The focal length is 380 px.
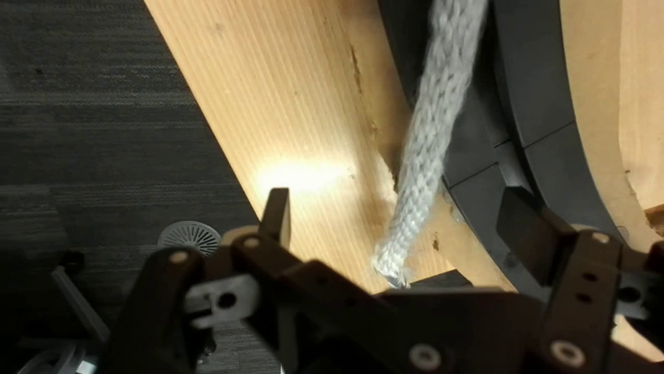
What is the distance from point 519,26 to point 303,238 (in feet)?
0.649

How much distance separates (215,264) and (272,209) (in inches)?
1.24

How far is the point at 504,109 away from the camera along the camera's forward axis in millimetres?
171

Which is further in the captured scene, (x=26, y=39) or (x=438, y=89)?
(x=26, y=39)

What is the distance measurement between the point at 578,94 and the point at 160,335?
21.0 centimetres

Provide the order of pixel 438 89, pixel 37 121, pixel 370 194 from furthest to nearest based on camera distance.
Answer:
pixel 37 121 > pixel 370 194 > pixel 438 89

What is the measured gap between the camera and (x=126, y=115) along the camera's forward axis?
3.724 ft

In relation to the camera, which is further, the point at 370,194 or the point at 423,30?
the point at 370,194

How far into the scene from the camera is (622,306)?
0.116 metres

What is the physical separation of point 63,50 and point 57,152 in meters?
0.317

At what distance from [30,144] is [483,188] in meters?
1.378

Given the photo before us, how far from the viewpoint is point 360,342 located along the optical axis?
7.3 centimetres

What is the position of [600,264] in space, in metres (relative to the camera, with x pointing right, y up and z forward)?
(0.068, -0.019, 0.096)

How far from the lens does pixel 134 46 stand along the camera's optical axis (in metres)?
1.050

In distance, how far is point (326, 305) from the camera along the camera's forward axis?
0.268ft

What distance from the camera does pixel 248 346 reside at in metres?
1.723

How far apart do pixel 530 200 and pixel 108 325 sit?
179.5cm

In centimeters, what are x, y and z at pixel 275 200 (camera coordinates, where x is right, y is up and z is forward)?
(-2.2, -0.4, 14.2)

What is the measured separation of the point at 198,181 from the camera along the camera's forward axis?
1.274 metres

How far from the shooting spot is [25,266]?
137.2cm

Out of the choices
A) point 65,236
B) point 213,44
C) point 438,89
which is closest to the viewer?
point 438,89

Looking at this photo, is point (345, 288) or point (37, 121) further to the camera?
point (37, 121)

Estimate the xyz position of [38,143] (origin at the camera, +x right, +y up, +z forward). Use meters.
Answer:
(-0.887, 0.137, 1.146)
